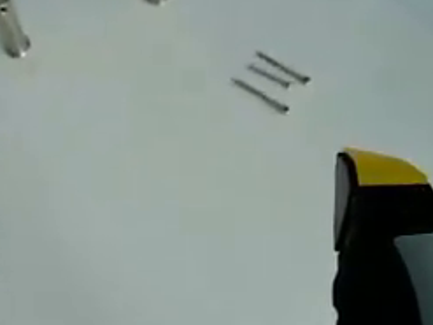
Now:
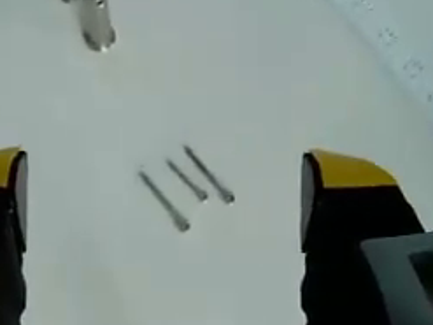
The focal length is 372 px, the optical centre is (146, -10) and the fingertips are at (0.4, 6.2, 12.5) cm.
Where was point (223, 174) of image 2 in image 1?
[294, 65]
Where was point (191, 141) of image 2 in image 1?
[261, 47]
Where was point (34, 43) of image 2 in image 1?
[102, 9]
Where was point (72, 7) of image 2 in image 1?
out of view
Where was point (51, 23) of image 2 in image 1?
out of view
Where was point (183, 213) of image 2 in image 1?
[277, 99]
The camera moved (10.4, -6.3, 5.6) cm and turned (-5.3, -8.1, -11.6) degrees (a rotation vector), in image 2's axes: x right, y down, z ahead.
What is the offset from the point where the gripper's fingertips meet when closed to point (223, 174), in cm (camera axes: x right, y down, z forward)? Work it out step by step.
Same point in image 1: (294, 65)
Lens distortion: large, but it has little effect on this depth
With the camera's turn undone = (294, 65) rotated by (5.3, 8.1, 11.6) degrees = (339, 69)
Parallax in x = 339 - 223 = 116 px
Pixels from centre = 339 - 146 = 193 px
Depth = (focal length * move right - pixels from centre * move ahead) / parallax = (372 * 10.4 - 193 * 5.6) / 116 = (3868.8 - 1080.8) / 116 = 2788 / 116 = 24.0 cm
Right of the camera ~ 5.6 cm
Down from the camera ~ 13.2 cm
From the fingertips = (right, down, depth) - fingertips = (5.6, 13.2, 24.0) - (0.4, 6.2, 12.5) = (5.2, 7.0, 11.5) cm
Between the fingers? no
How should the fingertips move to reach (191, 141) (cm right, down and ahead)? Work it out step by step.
Same point in image 1: (261, 47)
Lens distortion: large, but it has little effect on this depth
With the camera's turn undone = (261, 47) rotated by (5.3, 8.1, 11.6) degrees = (308, 43)
Parallax in x = 308 - 191 = 117 px
Pixels from centre = 308 - 146 = 162 px
Depth = (focal length * move right - pixels from centre * move ahead) / parallax = (372 * 10.4 - 162 * 5.6) / 117 = (3868.8 - 907.2) / 117 = 2961.6 / 117 = 25.3 cm
Right of the camera ~ 3.3 cm
Down from the camera ~ 11.0 cm
From the fingertips = (right, down, depth) - fingertips = (3.3, 11.0, 25.3) - (0.4, 6.2, 12.5) = (2.9, 4.8, 12.8) cm
Between the fingers? no
